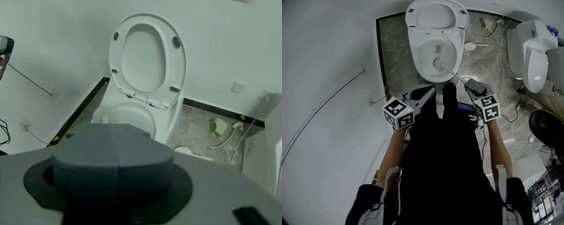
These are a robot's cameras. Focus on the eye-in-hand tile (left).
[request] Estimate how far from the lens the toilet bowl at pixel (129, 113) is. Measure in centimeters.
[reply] 71.7 centimeters
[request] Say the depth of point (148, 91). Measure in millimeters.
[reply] 561 millimeters
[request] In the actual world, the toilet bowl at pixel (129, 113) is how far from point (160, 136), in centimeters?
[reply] 25.7 centimeters
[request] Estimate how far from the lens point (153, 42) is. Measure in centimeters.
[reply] 40.5 centimeters
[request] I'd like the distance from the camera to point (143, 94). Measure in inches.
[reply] 23.5 inches
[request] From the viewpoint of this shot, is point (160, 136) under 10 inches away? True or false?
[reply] false
